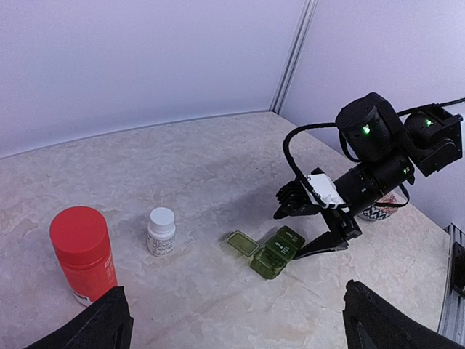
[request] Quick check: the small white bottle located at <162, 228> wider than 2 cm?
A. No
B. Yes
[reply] B. Yes
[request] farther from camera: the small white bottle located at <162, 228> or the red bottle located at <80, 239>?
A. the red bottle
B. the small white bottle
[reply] B. the small white bottle
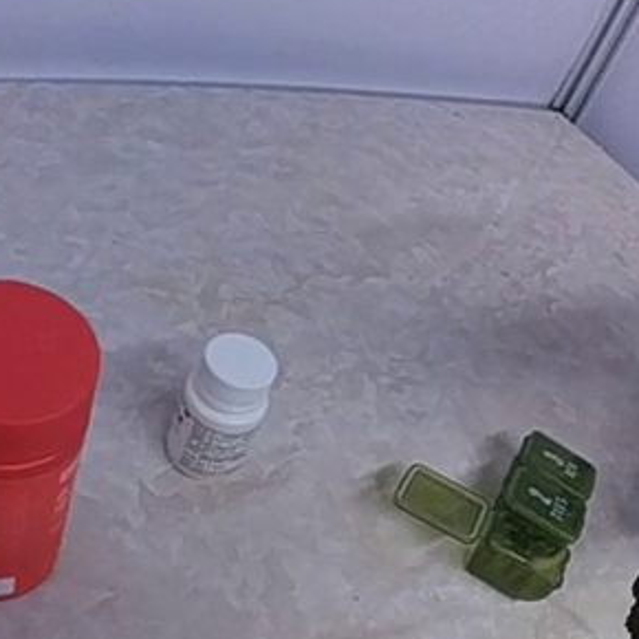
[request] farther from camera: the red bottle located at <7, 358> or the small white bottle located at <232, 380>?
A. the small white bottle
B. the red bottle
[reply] A. the small white bottle
